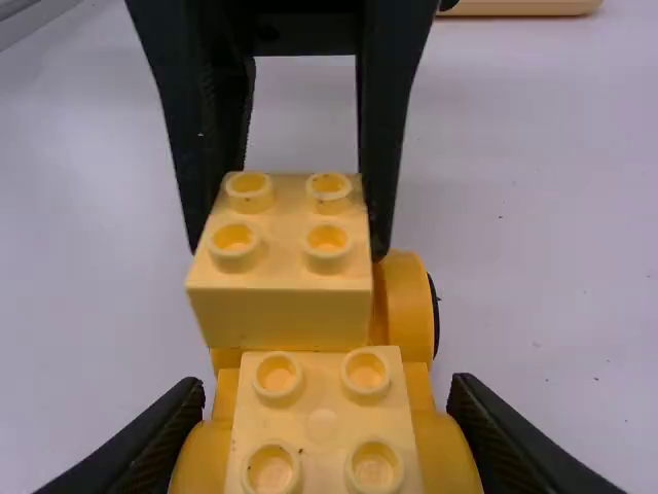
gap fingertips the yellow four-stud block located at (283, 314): 3.3 centimeters
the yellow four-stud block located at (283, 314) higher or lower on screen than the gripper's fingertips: higher
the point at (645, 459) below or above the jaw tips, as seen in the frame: below
